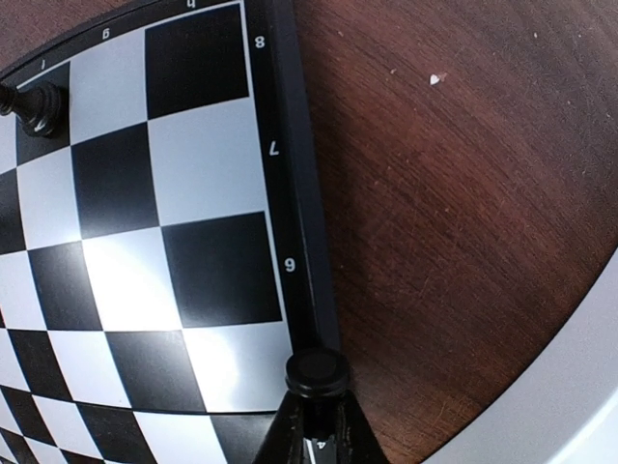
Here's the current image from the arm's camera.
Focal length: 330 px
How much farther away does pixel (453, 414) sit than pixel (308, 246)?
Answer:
2.3 cm
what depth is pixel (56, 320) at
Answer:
9.2 cm
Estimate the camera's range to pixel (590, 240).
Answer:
10.2 cm
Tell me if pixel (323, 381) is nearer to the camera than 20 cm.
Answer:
yep
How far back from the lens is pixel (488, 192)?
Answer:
10.1 cm
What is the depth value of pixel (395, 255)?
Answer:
10.4 cm
